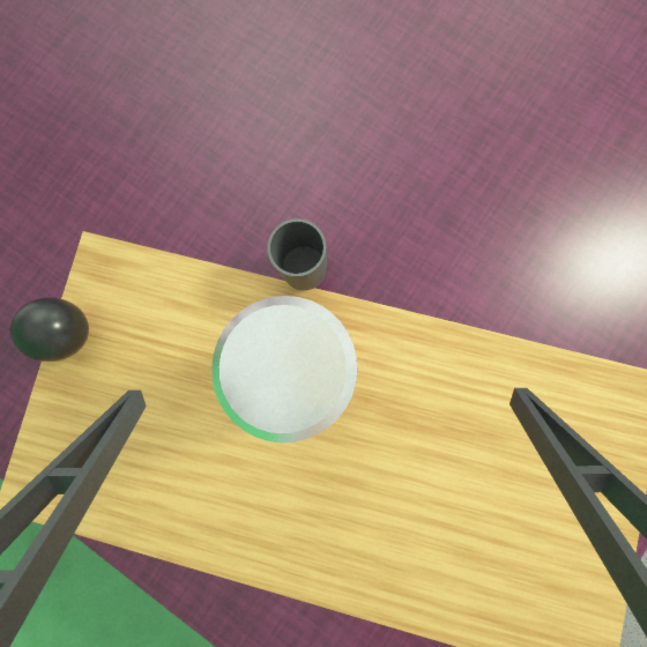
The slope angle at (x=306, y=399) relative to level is 0 degrees.
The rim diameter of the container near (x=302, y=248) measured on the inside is 31 mm.
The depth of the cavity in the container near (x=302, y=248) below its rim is 46 mm.
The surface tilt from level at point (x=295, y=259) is 0 degrees.
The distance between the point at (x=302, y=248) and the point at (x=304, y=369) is 152 mm.
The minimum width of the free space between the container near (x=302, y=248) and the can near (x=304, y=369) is 25 mm.
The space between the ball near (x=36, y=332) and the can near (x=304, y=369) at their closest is 124 mm.
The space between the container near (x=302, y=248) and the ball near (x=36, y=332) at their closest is 134 mm.
